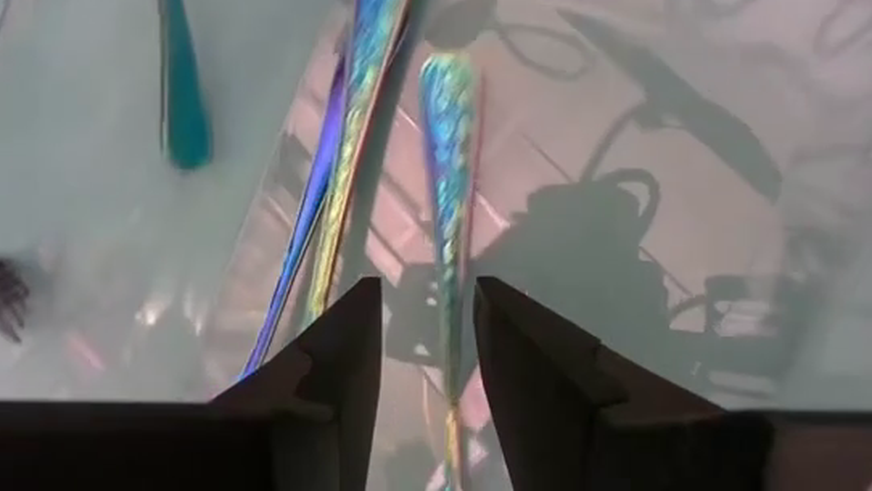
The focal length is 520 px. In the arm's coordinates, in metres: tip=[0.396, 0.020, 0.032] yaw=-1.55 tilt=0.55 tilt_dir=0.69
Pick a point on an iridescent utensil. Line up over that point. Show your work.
Iridescent utensil: at (449, 185)
Where the gripper would land: (460, 286)
Gap right in the picture: about -0.001 m
Gap up in the picture: about 0.026 m
Picture right, in the arm's axes = (cos(yaw), sin(yaw)) = (cos(-1.55), sin(-1.55)) = (0.021, -1.000)
Picture up, in the arm's axes = (-sin(yaw), cos(yaw)) = (1.000, 0.021)
Move = gap right * picture right + gap up * picture up = -0.001 * (0.021, -1.000) + 0.026 * (1.000, 0.021) = (0.026, 0.002) m
Target = tip + move = (0.396, 0.020) + (0.026, 0.002) = (0.422, 0.022) m
Length of the move = sqrt(0.026^2 + 0.002^2) = 0.026 m
Already lined up (within 0.02 m)? 0.026 >= 0.02, so no
